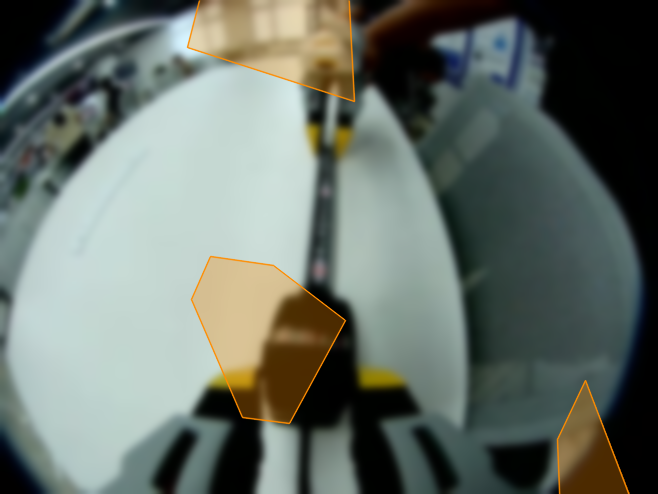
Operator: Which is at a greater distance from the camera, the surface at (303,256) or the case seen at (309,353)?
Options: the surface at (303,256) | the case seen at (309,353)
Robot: the surface at (303,256)
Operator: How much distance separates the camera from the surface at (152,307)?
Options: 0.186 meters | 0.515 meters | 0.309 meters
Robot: 0.186 meters
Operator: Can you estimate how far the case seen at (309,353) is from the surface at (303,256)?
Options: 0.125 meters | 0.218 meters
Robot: 0.125 meters
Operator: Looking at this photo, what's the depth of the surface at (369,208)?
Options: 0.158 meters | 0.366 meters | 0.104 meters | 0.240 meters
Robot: 0.240 meters
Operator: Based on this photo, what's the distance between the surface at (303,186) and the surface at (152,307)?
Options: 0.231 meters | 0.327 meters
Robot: 0.231 meters
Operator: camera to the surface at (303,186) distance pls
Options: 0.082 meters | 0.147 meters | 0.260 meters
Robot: 0.260 meters
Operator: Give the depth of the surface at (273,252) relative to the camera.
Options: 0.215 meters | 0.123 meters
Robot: 0.215 meters
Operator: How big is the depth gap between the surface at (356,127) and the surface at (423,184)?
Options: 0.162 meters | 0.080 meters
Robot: 0.080 meters
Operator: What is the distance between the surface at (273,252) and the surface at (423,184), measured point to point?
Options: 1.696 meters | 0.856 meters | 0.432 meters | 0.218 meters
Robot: 0.218 meters
